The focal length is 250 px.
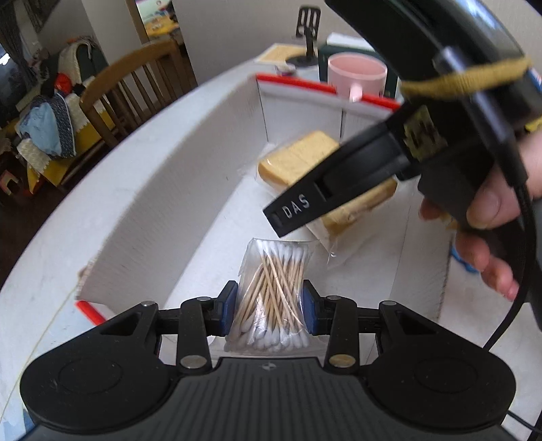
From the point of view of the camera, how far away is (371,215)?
0.260 m

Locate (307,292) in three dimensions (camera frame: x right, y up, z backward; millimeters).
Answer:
(19, -32, -120)

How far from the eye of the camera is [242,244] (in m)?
0.261

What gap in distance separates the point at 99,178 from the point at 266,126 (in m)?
0.288

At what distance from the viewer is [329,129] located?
26.3 cm

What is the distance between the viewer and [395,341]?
66 mm

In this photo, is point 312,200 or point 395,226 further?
point 395,226

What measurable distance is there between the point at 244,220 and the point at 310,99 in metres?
0.148

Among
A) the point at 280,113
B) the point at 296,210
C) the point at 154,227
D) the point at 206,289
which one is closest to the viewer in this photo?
the point at 296,210

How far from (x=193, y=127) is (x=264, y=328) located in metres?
0.171

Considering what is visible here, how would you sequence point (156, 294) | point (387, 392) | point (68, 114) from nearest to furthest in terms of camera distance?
point (387, 392)
point (156, 294)
point (68, 114)

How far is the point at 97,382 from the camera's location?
43 millimetres

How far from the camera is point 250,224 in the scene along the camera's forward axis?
272 mm

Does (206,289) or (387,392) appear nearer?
(387,392)

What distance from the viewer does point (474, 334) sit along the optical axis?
17.8 cm

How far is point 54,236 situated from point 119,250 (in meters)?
0.277

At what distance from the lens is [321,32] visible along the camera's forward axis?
1.556 ft

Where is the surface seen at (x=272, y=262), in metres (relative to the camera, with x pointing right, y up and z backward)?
(0.002, -0.020, -0.136)

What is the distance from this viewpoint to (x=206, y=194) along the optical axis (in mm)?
248

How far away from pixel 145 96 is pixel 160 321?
6.226 ft

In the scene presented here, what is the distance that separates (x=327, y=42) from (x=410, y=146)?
0.413m

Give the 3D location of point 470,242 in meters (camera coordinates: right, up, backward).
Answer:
(0.098, -0.008, -0.095)

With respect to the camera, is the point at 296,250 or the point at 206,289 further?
the point at 206,289
